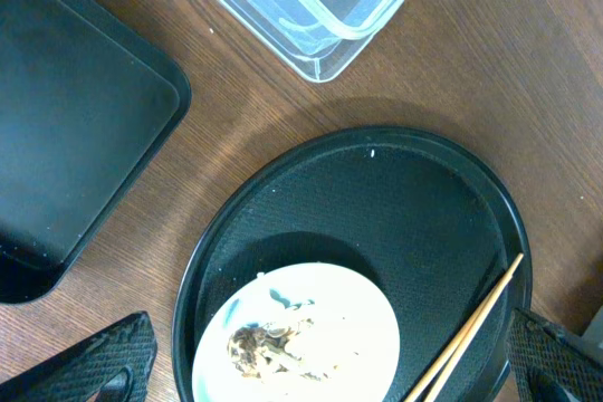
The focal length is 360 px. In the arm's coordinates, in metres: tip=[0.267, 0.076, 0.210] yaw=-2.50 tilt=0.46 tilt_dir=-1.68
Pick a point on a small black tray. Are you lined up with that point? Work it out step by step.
Small black tray: at (83, 94)
Where the gripper would land: (249, 210)
Offset right in the picture ≈ -0.116 m
Offset up in the picture ≈ 0.088 m
Picture right, in the arm's axes = (cos(yaw), sin(yaw)) = (cos(-2.50), sin(-2.50)) = (-0.801, -0.598)
Picture up, in the arm's axes = (-sin(yaw), cos(yaw)) = (0.598, -0.801)
Move = offset right × picture right + offset up × picture up = -0.116 × (-0.801, -0.598) + 0.088 × (0.598, -0.801) = (0.146, -0.001) m
New position = tip + move = (0.267, 0.076) + (0.146, -0.001) = (0.413, 0.075) m
Distance to move = √(0.146² + (-0.001)²) = 0.146 m
Lined up (within 0.02 m)? 0.146 ≥ 0.02, so no
